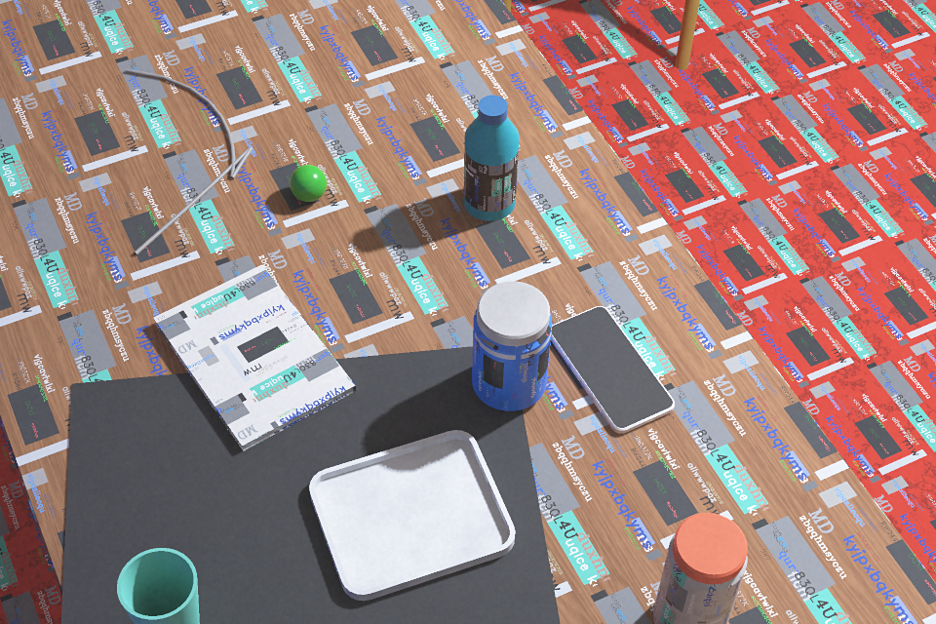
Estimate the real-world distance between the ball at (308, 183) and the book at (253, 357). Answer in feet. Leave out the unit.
0.7

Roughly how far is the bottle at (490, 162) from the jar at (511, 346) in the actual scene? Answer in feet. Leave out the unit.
0.8

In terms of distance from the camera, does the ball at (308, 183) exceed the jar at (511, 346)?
Yes.

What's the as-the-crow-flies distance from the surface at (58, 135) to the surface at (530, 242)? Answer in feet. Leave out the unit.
1.8

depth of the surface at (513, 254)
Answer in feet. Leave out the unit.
5.2

